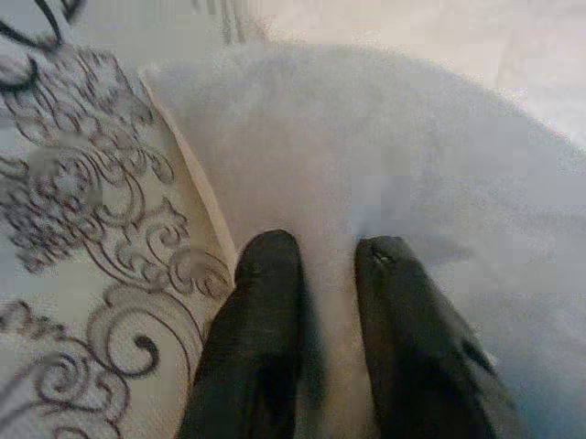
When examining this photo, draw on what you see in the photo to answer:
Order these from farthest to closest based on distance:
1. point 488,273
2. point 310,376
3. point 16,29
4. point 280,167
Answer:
1. point 16,29
2. point 280,167
3. point 488,273
4. point 310,376

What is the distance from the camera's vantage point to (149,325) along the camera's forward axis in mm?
112

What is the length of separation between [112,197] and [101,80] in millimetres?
72

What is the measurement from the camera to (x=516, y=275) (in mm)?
99

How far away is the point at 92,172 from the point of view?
142 millimetres

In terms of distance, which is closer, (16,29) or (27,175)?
(27,175)

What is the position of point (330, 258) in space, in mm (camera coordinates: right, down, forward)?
(8, 9, 89)

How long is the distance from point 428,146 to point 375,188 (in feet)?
0.106

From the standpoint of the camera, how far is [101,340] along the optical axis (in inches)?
4.02

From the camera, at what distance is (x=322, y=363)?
0.077 m

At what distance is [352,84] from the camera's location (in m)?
0.152

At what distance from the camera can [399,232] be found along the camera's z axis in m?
0.103

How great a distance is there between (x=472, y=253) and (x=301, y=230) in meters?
0.048

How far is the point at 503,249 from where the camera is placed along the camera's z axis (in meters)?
0.105

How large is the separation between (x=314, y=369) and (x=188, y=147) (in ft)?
0.386

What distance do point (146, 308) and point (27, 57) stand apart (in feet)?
0.371

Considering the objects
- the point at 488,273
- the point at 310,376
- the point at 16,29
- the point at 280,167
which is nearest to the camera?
the point at 310,376

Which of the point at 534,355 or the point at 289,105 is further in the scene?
the point at 289,105

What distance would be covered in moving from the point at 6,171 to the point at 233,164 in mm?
72

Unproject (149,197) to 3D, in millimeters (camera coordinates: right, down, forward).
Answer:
(-58, -10, 146)

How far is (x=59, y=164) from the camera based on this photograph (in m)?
0.130

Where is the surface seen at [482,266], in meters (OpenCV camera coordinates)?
(0.051, 0.012, 0.101)

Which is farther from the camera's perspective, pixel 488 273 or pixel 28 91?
pixel 28 91
